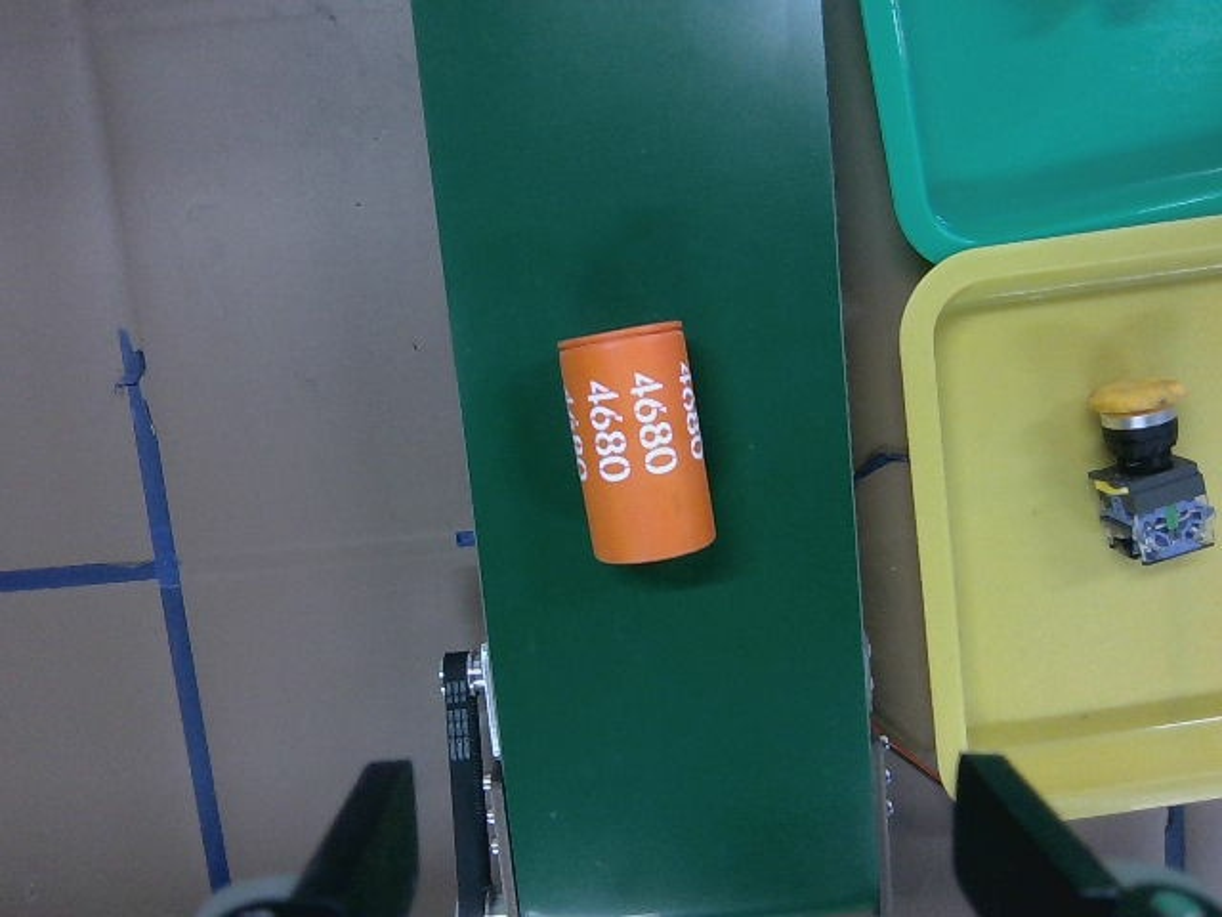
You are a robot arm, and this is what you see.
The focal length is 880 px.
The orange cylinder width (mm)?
To grasp the orange cylinder, the gripper must open about 45 millimeters.

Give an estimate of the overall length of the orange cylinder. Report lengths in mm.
The longest measurement of the orange cylinder is around 83 millimeters.

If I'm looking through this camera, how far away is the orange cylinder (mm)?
Relative to the camera, the orange cylinder sits at a depth of 304 millimeters.

